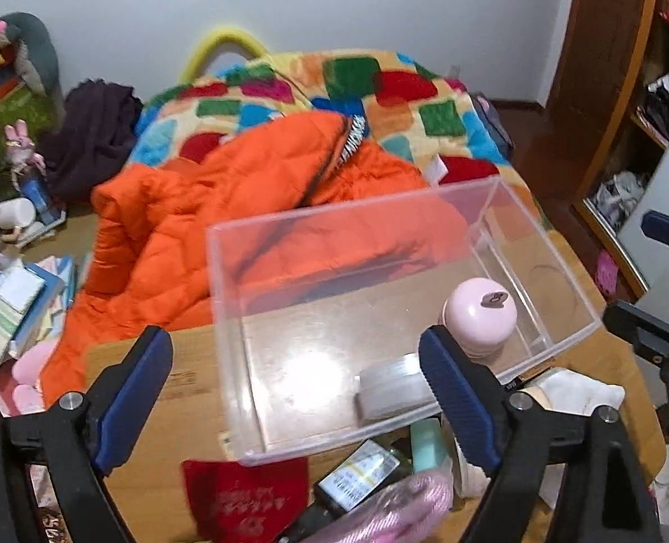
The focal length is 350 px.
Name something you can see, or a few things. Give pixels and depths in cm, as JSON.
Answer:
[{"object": "pink jar", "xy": [480, 315], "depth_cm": 24.0}, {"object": "white tub", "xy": [391, 388], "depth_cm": 19.8}]

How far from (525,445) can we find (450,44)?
7.023 feet

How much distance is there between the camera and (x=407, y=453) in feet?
0.711

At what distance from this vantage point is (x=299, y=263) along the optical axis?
29.1 cm

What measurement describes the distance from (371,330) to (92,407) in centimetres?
23.3

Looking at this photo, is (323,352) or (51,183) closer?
(323,352)

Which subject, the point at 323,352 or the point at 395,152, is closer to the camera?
the point at 323,352

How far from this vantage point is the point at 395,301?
0.295m

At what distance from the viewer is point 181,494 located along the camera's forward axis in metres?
0.190

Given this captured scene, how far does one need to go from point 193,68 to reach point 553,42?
2360 millimetres

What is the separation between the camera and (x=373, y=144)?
431mm

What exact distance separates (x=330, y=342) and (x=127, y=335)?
11.29 inches

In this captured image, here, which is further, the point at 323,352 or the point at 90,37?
the point at 90,37

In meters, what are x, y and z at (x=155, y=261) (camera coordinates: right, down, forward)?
(-0.185, -0.007, 0.324)

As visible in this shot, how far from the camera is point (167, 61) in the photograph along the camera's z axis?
1.285 meters

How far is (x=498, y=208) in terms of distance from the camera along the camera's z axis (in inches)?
11.47

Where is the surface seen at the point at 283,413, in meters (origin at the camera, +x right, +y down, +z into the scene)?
(-0.034, 0.103, 0.233)

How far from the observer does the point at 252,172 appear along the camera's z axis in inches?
13.32
